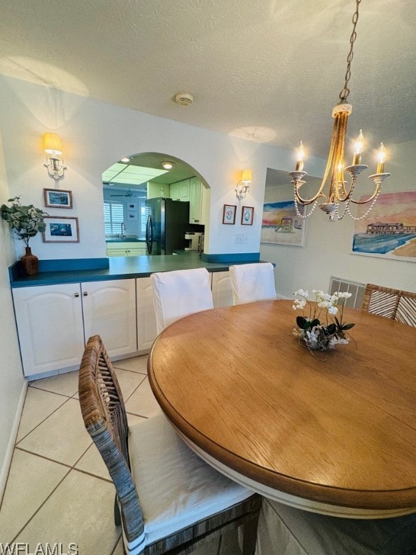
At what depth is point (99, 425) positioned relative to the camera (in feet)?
1.82

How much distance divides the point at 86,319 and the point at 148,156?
2.41 meters

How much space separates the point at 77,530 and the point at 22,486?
1.38 feet

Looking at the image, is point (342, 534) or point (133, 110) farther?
point (133, 110)

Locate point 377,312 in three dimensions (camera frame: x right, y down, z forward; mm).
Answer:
(1346, 280, 1847)

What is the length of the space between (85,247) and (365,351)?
2352 mm

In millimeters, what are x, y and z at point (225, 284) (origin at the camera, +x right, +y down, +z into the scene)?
(203, 85, 2752)

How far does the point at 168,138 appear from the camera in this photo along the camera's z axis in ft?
7.88

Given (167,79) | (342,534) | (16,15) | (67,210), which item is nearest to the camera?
(342,534)

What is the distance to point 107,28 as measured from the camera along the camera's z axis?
1.26 m

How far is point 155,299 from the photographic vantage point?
5.12ft

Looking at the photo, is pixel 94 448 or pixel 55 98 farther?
pixel 55 98

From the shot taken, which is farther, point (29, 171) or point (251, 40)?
point (29, 171)

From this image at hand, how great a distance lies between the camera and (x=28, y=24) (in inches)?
48.6

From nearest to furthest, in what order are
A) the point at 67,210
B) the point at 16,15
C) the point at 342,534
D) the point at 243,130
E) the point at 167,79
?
1. the point at 342,534
2. the point at 16,15
3. the point at 167,79
4. the point at 67,210
5. the point at 243,130

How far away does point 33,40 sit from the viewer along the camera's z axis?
134 cm

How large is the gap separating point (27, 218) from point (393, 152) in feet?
13.3

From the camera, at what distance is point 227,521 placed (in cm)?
82

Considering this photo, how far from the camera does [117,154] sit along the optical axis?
2.18m

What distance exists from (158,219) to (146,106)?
251cm

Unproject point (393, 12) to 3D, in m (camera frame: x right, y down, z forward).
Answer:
(0.92, -1.31, 1.13)

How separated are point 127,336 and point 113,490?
1.22m

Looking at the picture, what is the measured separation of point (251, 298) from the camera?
2.03 m
